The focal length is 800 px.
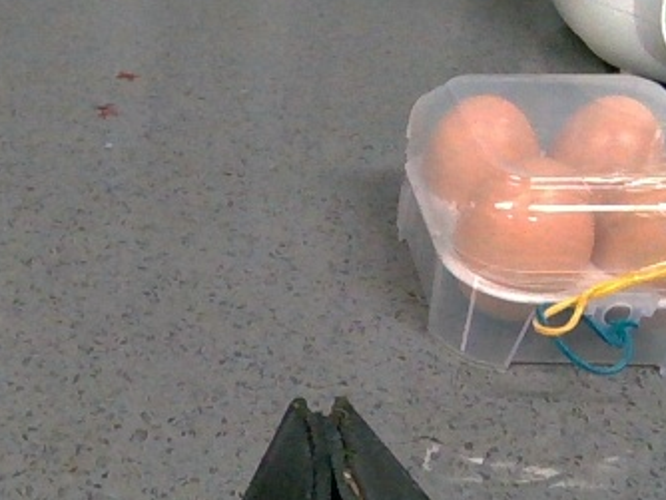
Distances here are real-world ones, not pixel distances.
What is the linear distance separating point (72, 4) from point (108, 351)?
373 mm

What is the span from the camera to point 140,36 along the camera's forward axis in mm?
498

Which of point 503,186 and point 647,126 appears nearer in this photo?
point 503,186

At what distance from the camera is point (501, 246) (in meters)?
0.249

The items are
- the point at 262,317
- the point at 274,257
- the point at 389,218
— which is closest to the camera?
the point at 262,317

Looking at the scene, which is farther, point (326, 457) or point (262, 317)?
point (262, 317)

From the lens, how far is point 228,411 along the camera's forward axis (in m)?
0.235

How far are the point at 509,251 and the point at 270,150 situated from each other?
16.6 centimetres

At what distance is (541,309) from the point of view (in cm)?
24.6

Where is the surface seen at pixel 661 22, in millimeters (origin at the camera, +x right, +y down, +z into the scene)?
(178, -124, 459)

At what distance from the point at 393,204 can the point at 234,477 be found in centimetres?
16.8

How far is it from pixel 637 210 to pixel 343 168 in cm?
15.6

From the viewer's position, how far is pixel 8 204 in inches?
12.39

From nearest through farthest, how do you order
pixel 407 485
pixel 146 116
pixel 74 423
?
pixel 407 485 < pixel 74 423 < pixel 146 116

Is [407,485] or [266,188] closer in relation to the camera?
[407,485]

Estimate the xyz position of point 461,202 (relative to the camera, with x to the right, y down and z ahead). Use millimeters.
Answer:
(40, -15, 260)

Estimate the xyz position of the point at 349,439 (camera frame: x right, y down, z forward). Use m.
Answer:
(0.002, 0.021, 0.090)

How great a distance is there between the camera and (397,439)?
236 mm

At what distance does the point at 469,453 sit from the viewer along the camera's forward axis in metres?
0.236

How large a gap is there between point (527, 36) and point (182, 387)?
0.428 metres

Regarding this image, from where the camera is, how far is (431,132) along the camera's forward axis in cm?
29.3

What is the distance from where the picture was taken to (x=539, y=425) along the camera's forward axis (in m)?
0.250

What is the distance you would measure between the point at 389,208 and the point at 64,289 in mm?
145
